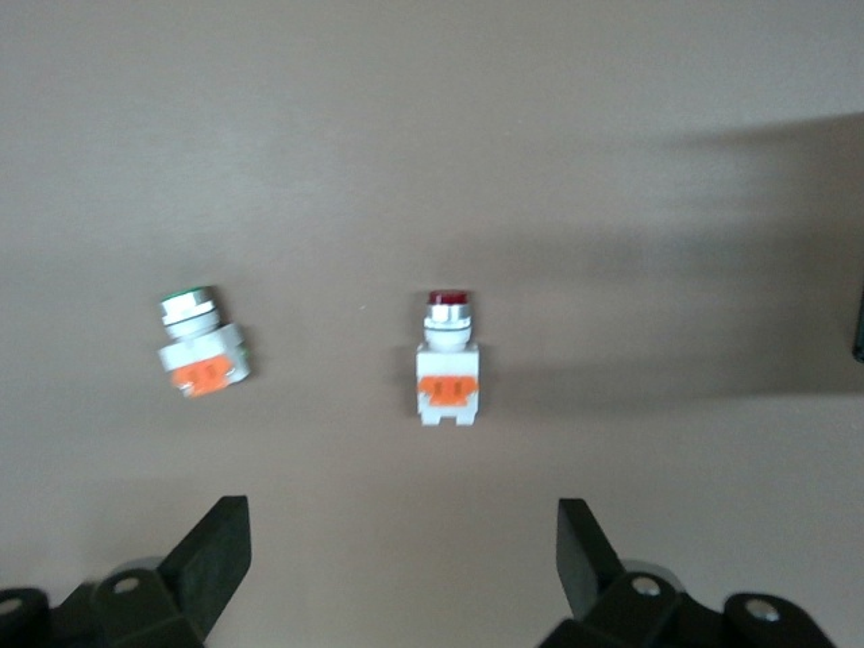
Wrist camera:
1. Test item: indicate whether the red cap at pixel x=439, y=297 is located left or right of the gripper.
Right.
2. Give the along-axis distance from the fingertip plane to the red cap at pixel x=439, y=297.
Roughly 0.159 meters.
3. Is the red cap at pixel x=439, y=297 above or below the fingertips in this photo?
Above.
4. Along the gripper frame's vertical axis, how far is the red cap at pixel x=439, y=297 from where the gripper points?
0.068 meters up.
